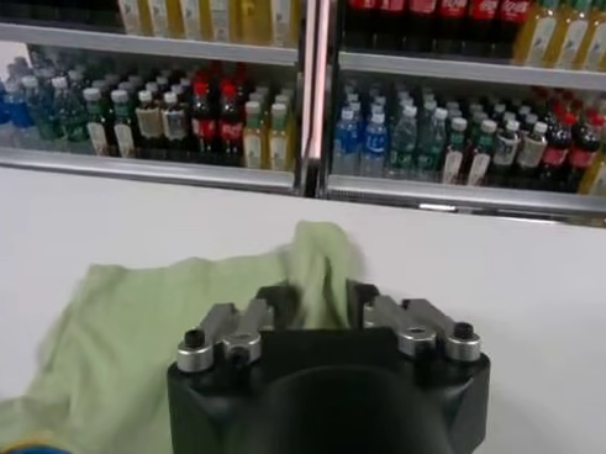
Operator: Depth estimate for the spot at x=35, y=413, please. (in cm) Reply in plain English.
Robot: The spot at x=35, y=413 is at a depth of 25.1 cm.
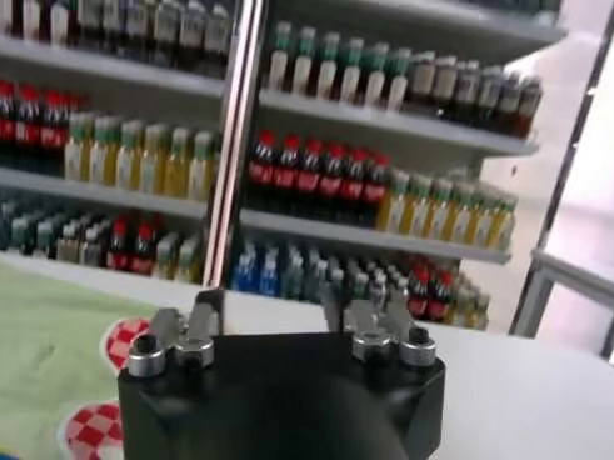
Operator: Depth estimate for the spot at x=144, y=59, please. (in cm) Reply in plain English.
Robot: The spot at x=144, y=59 is at a depth of 116.6 cm.
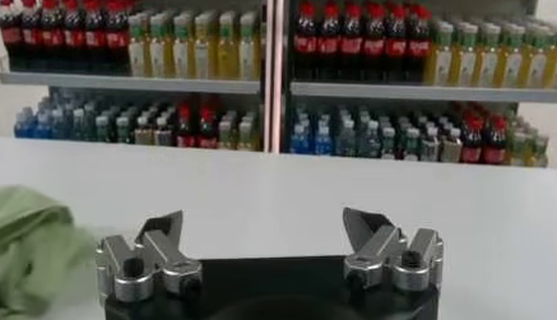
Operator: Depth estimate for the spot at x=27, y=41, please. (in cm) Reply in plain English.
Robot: The spot at x=27, y=41 is at a depth of 134.2 cm.
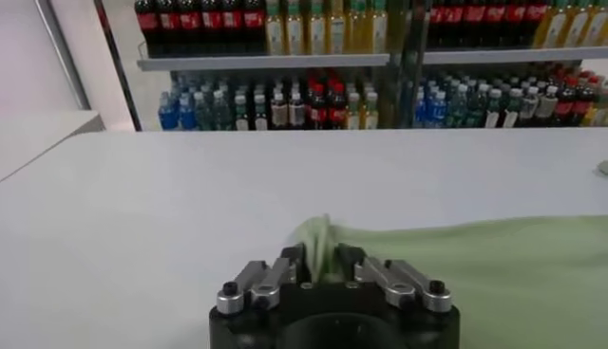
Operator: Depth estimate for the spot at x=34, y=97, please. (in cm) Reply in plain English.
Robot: The spot at x=34, y=97 is at a depth of 164.1 cm.
